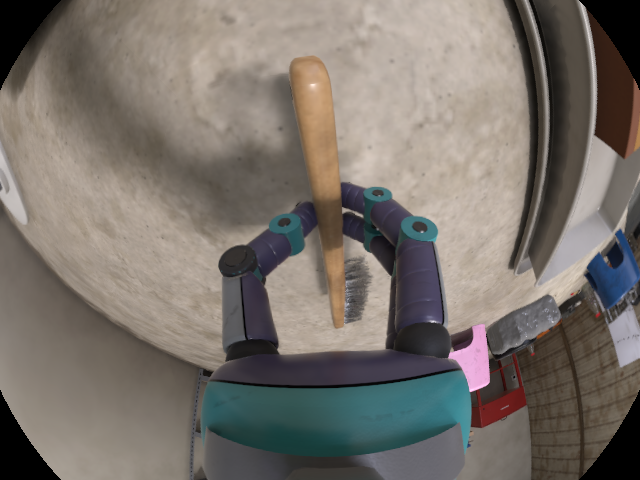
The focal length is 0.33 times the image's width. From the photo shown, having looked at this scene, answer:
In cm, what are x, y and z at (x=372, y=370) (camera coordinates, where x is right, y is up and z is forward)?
(1.1, -2.7, 3.7)

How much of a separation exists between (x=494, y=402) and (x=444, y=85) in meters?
3.100

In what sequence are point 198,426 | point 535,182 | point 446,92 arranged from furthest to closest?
1. point 198,426
2. point 535,182
3. point 446,92

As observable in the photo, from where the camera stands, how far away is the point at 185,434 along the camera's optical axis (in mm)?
809

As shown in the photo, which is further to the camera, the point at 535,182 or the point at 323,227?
the point at 535,182

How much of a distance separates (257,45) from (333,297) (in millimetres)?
193

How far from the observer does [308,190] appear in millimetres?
175

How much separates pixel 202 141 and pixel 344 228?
0.129 meters

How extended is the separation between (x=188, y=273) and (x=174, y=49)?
28.0 centimetres

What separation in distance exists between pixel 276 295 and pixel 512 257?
0.392 m

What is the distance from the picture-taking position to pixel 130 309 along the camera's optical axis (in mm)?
438

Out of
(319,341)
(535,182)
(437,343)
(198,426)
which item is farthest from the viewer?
(198,426)

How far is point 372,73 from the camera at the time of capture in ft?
0.347

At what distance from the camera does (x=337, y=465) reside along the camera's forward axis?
1.7cm

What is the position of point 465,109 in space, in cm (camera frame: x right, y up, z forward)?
(11.1, 10.0, 11.4)

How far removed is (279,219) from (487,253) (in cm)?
29.7

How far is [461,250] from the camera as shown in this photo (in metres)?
0.234

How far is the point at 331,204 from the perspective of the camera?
0.320 ft

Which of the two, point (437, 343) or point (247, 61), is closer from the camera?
point (437, 343)

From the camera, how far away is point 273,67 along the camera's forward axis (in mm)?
103

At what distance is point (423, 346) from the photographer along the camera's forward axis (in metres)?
0.042

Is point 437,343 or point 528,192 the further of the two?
point 528,192

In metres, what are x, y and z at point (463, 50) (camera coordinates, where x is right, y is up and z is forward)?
(0.100, 0.132, 0.081)
